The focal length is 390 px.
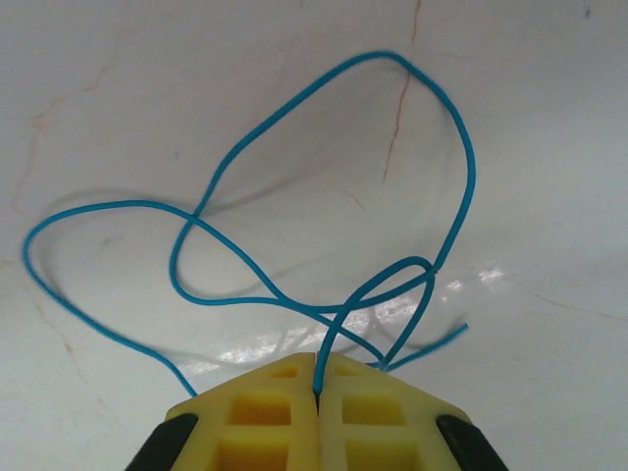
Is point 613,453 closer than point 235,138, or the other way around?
point 235,138

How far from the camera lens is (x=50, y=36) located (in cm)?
10.5

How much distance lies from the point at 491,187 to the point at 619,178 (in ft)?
0.12

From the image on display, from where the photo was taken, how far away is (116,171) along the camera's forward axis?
0.11m

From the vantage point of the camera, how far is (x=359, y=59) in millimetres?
102

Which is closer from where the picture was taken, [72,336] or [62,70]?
[62,70]

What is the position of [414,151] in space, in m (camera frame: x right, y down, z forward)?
(0.029, -0.024, 0.108)

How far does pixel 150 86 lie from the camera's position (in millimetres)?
107

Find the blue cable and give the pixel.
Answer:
[196,214]

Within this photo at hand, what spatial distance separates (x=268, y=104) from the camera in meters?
0.11

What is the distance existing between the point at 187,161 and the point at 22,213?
5.7 centimetres

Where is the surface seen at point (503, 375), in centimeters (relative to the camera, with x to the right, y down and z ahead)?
(6.3, 4.6, 12.7)

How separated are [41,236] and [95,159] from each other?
3.3 centimetres

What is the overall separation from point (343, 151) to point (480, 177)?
0.04 meters

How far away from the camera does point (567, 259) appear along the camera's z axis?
114mm

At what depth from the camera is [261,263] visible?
0.12 meters

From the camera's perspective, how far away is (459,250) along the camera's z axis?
115 millimetres

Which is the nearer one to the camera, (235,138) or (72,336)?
(235,138)
